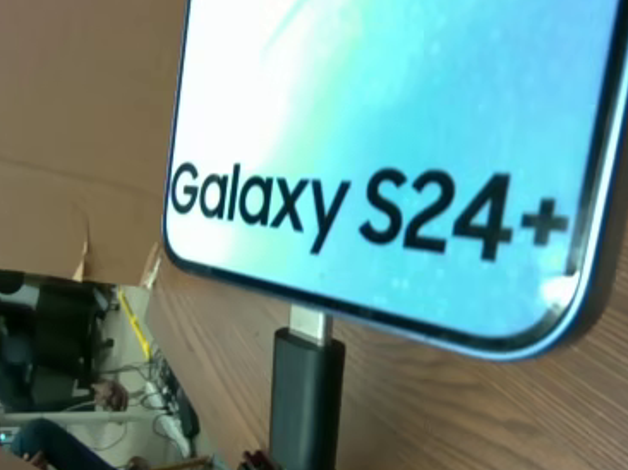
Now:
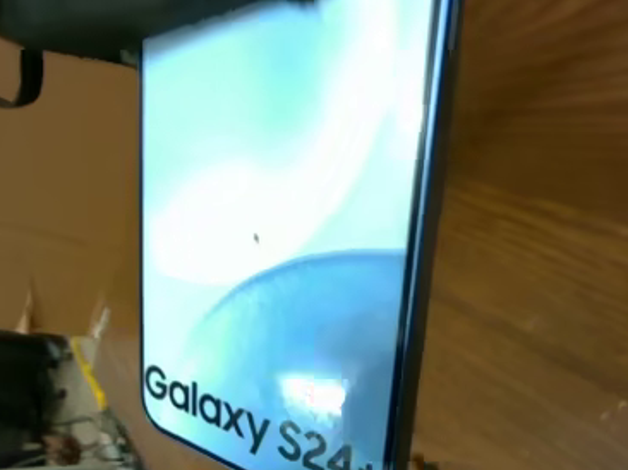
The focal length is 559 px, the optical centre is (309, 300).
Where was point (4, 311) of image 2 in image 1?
[61, 258]
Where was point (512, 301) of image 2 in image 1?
hidden
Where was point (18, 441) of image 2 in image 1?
[68, 387]
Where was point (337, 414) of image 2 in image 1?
moved
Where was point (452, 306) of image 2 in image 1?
hidden
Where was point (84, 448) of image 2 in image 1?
[131, 396]
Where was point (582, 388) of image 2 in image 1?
out of view
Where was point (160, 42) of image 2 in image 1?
out of view
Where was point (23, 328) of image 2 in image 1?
[79, 276]
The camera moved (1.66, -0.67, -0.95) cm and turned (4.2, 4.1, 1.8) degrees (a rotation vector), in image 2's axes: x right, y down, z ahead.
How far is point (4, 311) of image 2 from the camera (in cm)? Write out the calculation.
In image 1: (61, 258)
Lens distortion: small
Without the rotation = (61, 258) rotated by (-4.2, -4.1, -1.8) degrees = (12, 307)
Shift in x = 12 - 4 = 8 px, too small to triangulate
Depth ≈ 78.4 cm
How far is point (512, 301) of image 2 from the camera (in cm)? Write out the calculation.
In image 1: hidden, so can't triangulate
Depth ≈ 33.3 cm
